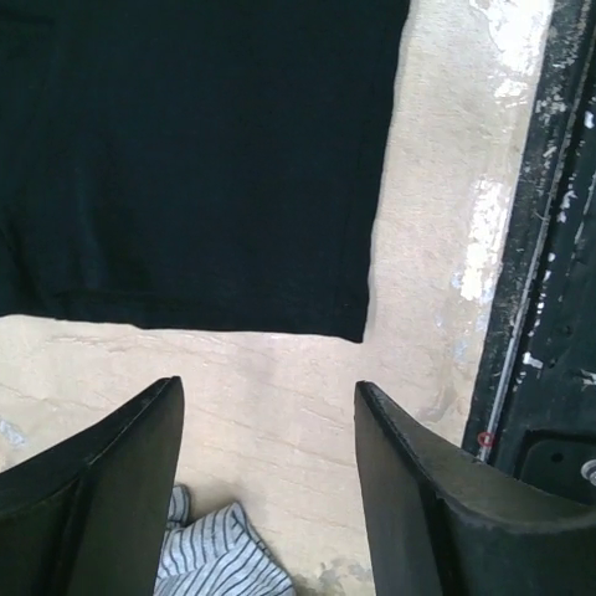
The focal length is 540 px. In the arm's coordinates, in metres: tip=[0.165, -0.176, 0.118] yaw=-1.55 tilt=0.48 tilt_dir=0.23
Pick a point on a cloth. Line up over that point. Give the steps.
Cloth: at (215, 564)
Spot straight below the gripper: (301, 269)
Error right in the image ≈ -0.048 m
Error up in the image ≈ -0.182 m
Image right, in the arm's axes = (cos(yaw), sin(yaw)) = (cos(-1.55), sin(-1.55)) = (0.021, -1.000)
Image up, in the arm's axes = (-sin(yaw), cos(yaw)) = (1.000, 0.021)
Move = error right × image right + error up × image up = -0.048 × (0.021, -1.000) + (-0.182) × (1.000, 0.021) = (-0.183, 0.044) m
Target = tip + move = (0.165, -0.176) + (-0.183, 0.044) = (-0.018, -0.132) m
Length of the move = √((-0.183)² + 0.044²) = 0.188 m
Lined up before moving (within 0.02 m)? 0.188 ≥ 0.02, so no
